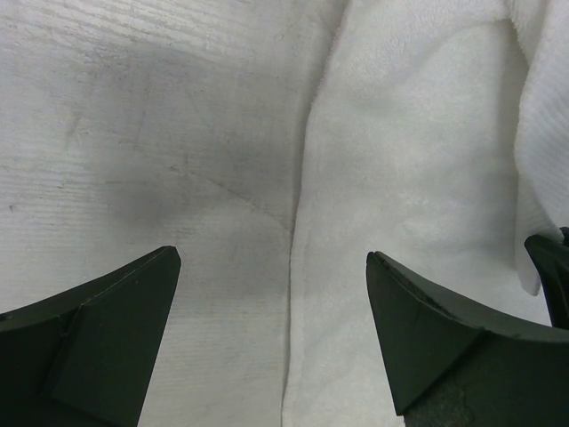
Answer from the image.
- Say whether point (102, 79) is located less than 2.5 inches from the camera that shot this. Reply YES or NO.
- NO.
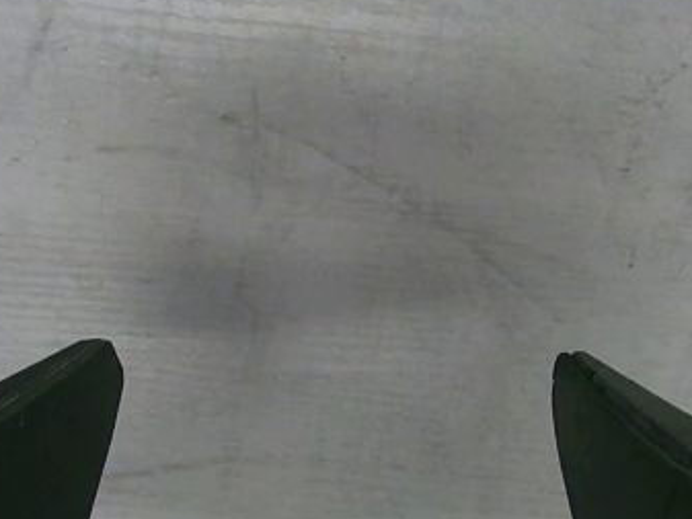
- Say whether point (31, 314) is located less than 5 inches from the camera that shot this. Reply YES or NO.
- NO.
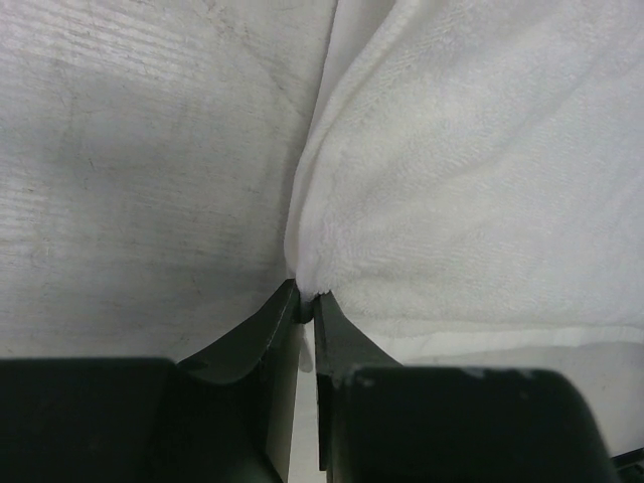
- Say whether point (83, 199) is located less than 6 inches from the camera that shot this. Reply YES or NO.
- YES.
